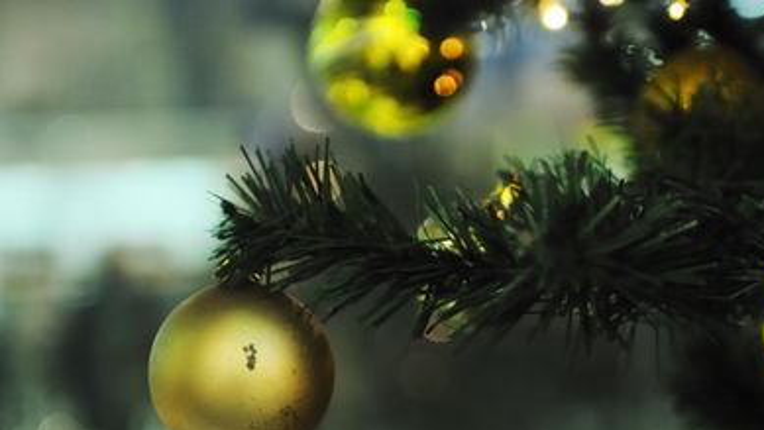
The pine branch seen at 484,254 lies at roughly 71.8 cm from the camera.
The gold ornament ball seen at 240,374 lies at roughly 77.8 cm from the camera.
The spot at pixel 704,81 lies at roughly 90.9 cm from the camera.
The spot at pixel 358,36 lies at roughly 98.7 cm from the camera.
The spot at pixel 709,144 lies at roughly 89.4 cm from the camera.
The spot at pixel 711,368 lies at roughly 105.1 cm from the camera.
